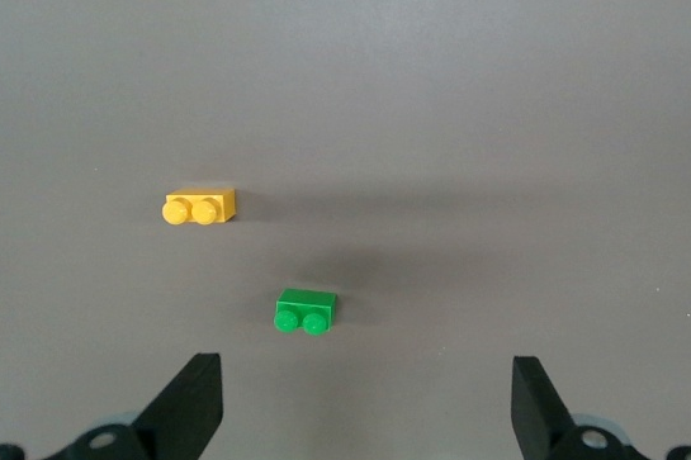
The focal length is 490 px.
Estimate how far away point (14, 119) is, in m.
0.547
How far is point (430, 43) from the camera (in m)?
0.535
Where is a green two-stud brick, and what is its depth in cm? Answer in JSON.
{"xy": [304, 309], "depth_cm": 55.4}
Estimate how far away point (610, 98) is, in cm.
54.7
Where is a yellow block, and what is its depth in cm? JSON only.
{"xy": [199, 207], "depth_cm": 52.0}
